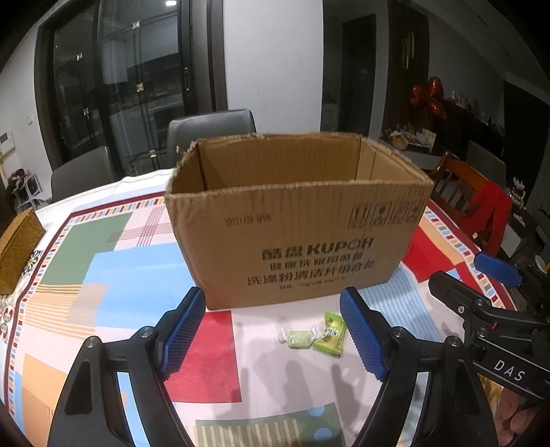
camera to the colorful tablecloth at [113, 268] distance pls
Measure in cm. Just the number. 26.7
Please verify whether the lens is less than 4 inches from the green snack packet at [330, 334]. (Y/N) N
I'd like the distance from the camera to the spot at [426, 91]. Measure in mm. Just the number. 1525
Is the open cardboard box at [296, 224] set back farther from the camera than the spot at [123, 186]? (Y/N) N
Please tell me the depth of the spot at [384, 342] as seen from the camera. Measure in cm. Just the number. 6.7
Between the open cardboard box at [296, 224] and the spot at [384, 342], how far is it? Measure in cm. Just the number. 10.3
